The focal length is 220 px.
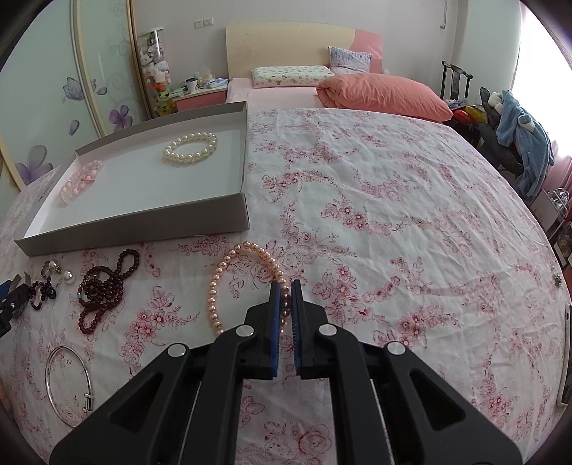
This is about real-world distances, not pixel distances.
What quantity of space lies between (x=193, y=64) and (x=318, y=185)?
2.175 meters

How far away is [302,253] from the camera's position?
0.481 ft

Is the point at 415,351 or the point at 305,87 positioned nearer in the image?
the point at 415,351

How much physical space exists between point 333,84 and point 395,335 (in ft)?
3.894

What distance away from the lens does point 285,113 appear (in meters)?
0.308

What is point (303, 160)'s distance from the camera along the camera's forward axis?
218 mm

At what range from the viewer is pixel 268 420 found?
0.081 m

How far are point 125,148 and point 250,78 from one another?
1769mm

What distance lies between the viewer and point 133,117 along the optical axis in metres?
1.431

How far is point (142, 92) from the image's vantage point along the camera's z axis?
148.0 centimetres

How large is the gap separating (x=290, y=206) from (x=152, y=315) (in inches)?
5.12

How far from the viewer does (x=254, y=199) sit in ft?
0.593

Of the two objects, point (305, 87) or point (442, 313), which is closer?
point (442, 313)

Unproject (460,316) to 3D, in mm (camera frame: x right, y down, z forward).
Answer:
(122, 59, 109)

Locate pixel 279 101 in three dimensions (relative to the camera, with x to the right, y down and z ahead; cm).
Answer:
(-3.6, -78.8, 116.8)

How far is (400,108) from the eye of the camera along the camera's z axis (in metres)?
0.862

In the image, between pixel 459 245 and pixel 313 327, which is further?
pixel 459 245

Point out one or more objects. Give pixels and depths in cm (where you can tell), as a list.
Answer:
- peach pearl bracelet (213, 286)
- box (143, 225): 13.4 cm
